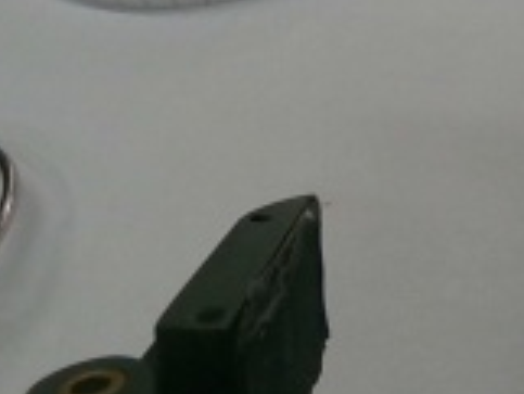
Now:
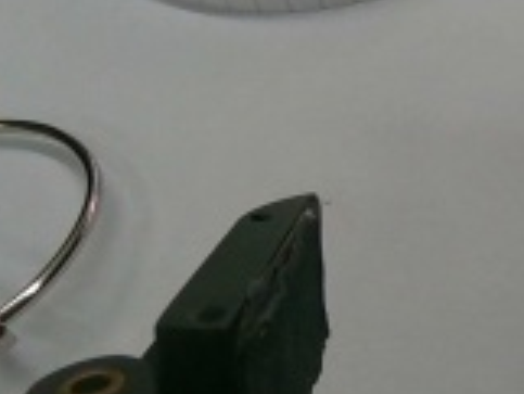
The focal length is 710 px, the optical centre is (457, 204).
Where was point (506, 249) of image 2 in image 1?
[422, 216]
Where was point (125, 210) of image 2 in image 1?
[46, 209]
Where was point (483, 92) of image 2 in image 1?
[398, 66]
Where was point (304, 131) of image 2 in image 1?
[222, 119]
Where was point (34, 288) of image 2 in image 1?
out of view
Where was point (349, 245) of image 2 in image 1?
hidden
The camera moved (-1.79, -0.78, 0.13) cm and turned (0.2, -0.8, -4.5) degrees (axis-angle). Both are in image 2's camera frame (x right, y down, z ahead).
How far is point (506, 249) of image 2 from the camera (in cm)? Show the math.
Same point in image 1: (422, 216)
Lens distortion: small
With the camera's turn undone = (422, 216) rotated by (-0.2, 0.8, 4.5) degrees = (431, 216)
Parallax in x = 431 − 506 = -75 px
Pixels from centre = 431 − 457 = -26 px
Depth = (focal length × move right − pixels from centre × move ahead) ÷ parallax = (710 × (-1.79) − (-26) × 0.13) ÷ (-75) = (-1270.9 − (-3.38)) ÷ (-75) = -1267.52 ÷ (-75) = 16.9 cm
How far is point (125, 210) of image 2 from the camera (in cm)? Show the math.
Same point in image 1: (46, 209)
Lens distortion: small
With the camera's turn undone = (46, 209) rotated by (-0.2, 0.8, 4.5) degrees = (60, 180)
Parallax in x = 60 − 125 = -65 px
Pixels from centre = 60 − 457 = -397 px
Depth = (focal length × move right − pixels from centre × move ahead) ÷ parallax = (710 × (-1.79) − (-397) × 0.13) ÷ (-65) = (-1270.9 − (-51.61)) ÷ (-65) = -1219.29 ÷ (-65) = 18.8 cm
